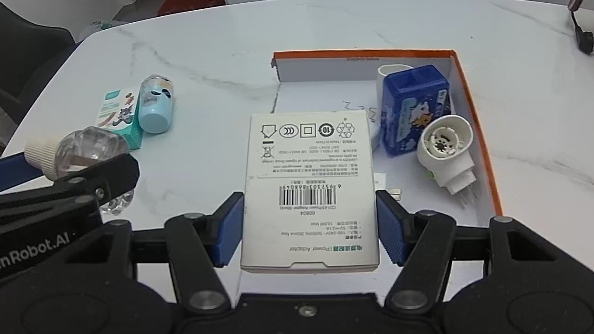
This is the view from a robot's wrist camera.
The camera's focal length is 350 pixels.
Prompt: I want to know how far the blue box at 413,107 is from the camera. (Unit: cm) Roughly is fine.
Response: 31 cm

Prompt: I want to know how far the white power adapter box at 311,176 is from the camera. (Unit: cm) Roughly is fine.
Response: 14 cm

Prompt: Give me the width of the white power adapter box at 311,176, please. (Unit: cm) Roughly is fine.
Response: 5 cm

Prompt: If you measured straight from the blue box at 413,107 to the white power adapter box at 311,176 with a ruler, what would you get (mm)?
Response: 202 mm

